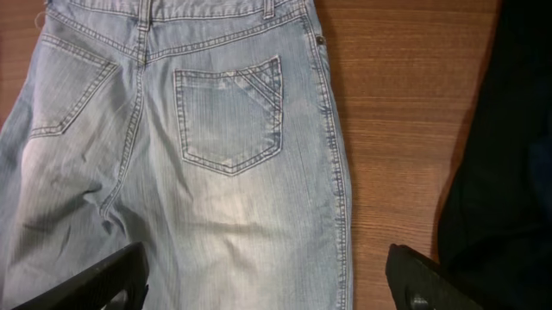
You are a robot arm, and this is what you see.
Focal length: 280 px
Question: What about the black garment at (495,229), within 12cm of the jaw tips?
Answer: No

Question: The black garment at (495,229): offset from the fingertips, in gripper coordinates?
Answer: Right: 20.9cm, down: 10.2cm and forward: 13.8cm

